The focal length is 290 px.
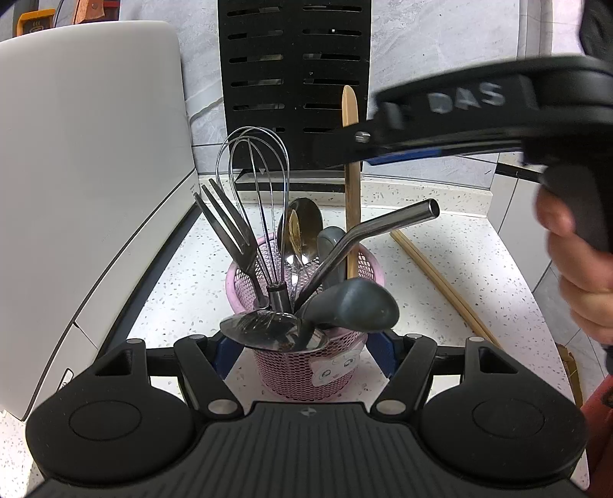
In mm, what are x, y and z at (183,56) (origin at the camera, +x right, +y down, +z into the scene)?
(-162, -257, 274)

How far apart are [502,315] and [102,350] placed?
384 millimetres

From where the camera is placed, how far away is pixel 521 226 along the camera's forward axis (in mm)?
931

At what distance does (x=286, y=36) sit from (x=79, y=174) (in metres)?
0.230

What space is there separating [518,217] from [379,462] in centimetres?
120.9

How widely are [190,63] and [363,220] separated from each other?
31.1cm

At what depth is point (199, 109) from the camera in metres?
0.323

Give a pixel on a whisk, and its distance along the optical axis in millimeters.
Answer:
(279, 297), 138 millimeters

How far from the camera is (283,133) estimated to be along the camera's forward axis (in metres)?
0.296

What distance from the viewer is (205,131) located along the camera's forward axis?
0.346 metres

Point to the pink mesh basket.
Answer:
(306, 367)

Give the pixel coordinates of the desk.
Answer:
(459, 276)

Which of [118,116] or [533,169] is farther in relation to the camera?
[533,169]

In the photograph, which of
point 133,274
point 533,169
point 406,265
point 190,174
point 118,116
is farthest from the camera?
point 533,169

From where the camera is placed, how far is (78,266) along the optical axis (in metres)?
0.164

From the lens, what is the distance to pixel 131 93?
0.635 feet

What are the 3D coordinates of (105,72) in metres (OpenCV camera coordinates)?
(-0.167, -0.150, 0.151)

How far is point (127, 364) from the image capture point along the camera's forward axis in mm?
76

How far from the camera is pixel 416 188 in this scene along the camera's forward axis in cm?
36.6

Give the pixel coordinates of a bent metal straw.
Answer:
[367, 233]

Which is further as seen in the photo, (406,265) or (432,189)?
(432,189)
